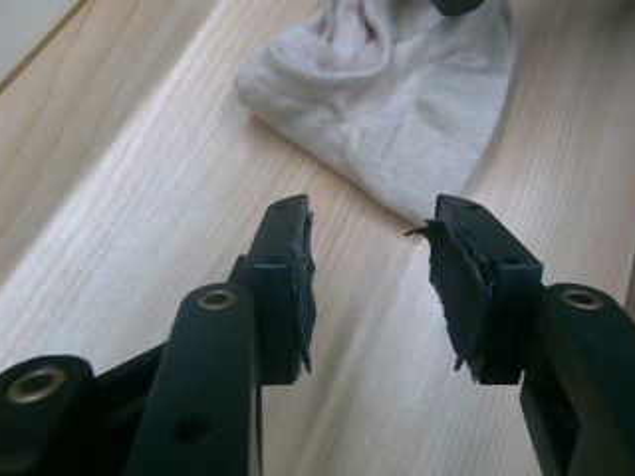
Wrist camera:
So which is further, the spot at pixel (x=324, y=407) or the spot at pixel (x=268, y=165)? The spot at pixel (x=268, y=165), it's more distant.
In this picture, how far from the camera is the spot at pixel (x=169, y=30)? It's about 17.4 cm away.
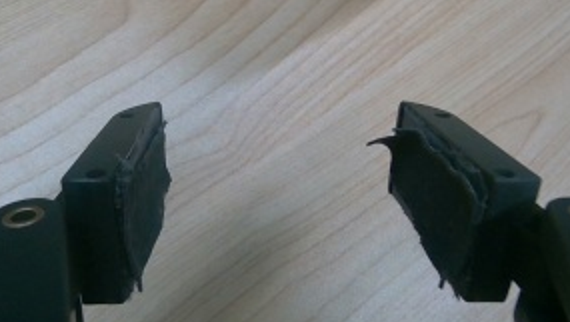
So which is further, the spot at pixel (x=495, y=187) or the spot at pixel (x=161, y=47)? The spot at pixel (x=161, y=47), it's more distant.
In this picture, how far from the camera is the spot at pixel (x=117, y=131)? It's about 9.1 cm away.
